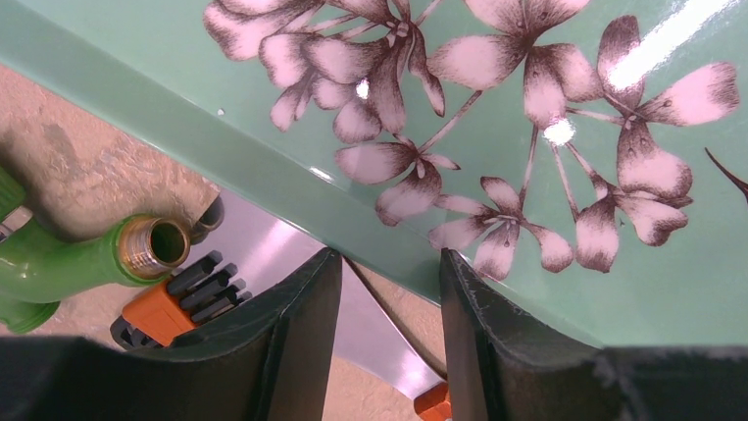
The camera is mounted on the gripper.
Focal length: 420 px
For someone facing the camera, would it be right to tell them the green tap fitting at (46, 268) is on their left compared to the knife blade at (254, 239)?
No.

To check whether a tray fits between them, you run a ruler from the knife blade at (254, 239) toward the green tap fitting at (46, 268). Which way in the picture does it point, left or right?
Left.

